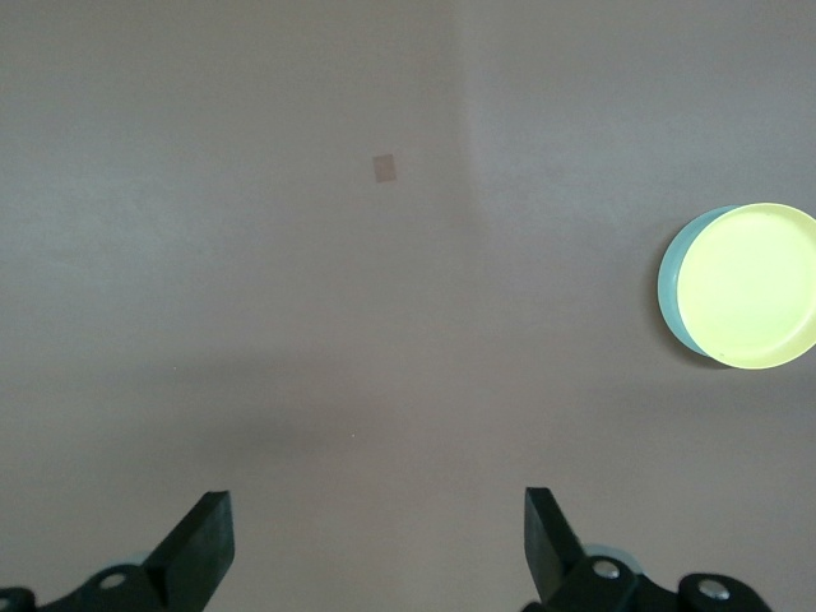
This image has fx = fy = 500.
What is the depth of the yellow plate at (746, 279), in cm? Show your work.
Physical size ~ 18.6 cm
Edges: (746, 205), (746, 367)
Apparent size = 367 - 205 = 162 px
Distance from the camera = focal length * physical size / apparent size = 500 * 18.6 / 162 = 57.4 cm
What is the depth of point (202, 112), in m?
0.56
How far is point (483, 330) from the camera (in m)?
0.58
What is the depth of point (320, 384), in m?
0.59
